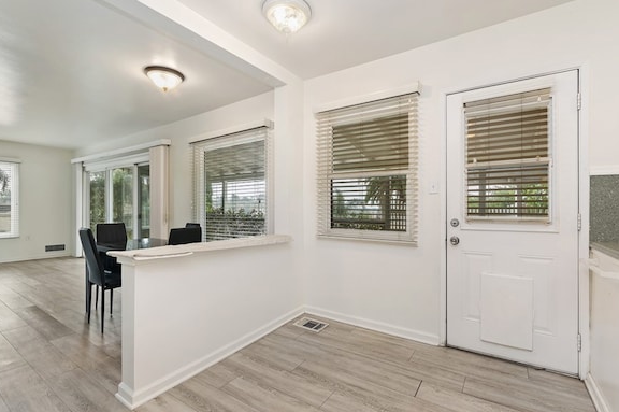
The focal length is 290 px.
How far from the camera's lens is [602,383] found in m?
1.54

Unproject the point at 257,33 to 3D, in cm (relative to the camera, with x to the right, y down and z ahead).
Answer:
(-41, -137, 232)

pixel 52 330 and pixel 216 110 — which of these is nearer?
pixel 52 330

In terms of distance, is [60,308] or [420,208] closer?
[420,208]

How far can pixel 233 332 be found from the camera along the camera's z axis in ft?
7.67

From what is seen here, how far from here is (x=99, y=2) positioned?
199 centimetres

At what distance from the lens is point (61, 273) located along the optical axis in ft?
16.9

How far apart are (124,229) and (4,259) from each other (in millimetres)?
4503

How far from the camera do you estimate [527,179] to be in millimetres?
2010

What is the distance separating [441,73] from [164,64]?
256 centimetres

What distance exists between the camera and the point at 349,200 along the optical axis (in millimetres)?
2825

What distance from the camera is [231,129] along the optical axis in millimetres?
3845

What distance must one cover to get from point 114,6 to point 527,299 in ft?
11.0

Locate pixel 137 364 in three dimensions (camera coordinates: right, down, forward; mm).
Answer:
(-1020, 942, 1719)

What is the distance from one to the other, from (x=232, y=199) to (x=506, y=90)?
10.6ft

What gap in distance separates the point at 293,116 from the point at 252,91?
921 mm

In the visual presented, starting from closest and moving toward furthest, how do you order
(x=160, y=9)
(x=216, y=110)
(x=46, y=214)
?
1. (x=160, y=9)
2. (x=216, y=110)
3. (x=46, y=214)

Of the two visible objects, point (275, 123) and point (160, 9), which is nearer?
point (160, 9)

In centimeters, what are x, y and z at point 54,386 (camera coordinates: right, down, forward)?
(-164, 117, 188)

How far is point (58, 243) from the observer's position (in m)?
6.91

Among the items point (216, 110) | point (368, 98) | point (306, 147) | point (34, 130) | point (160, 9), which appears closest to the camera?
point (160, 9)

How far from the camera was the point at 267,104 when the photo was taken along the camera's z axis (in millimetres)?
3623

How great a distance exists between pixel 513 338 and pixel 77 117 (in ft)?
20.3
